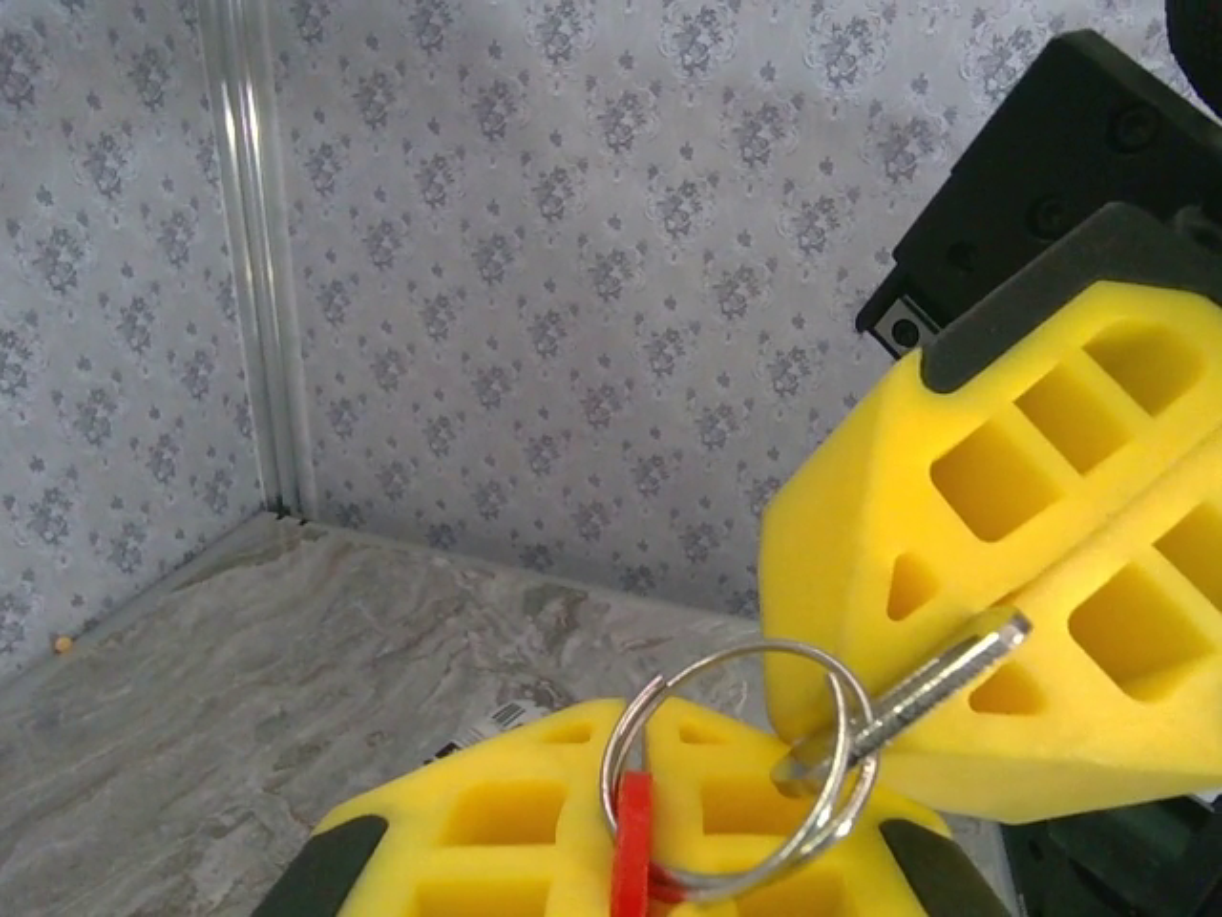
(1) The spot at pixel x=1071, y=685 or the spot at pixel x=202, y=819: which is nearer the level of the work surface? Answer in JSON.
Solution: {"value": "spot at pixel x=202, y=819"}
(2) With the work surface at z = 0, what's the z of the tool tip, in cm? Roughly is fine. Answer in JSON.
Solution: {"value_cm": 36}
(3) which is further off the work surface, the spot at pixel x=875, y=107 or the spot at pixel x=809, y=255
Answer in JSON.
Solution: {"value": "spot at pixel x=875, y=107"}
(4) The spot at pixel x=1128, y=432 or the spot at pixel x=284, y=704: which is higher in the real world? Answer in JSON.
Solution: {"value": "spot at pixel x=1128, y=432"}
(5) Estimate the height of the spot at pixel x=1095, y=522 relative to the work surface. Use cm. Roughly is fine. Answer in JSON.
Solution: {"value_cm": 40}
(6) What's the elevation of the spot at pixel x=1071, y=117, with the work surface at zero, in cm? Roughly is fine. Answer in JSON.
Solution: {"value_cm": 44}
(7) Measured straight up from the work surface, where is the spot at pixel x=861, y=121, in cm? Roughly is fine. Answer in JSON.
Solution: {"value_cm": 44}
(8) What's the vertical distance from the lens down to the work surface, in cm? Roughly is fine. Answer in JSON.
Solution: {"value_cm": 43}
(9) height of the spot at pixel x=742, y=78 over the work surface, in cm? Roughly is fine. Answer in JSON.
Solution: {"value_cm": 46}
